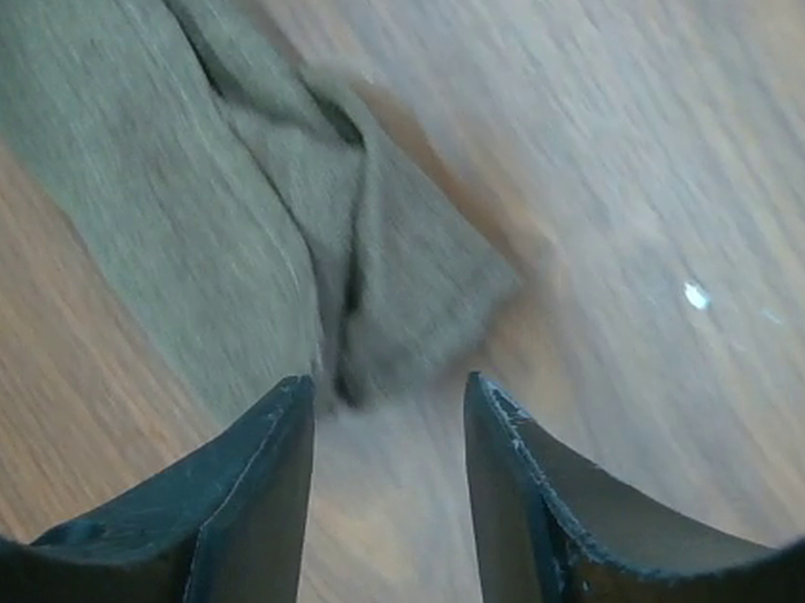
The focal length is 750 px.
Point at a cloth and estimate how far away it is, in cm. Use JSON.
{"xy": [269, 237], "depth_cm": 20.7}
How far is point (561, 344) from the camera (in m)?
0.216
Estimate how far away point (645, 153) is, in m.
0.202
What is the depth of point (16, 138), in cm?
21.8
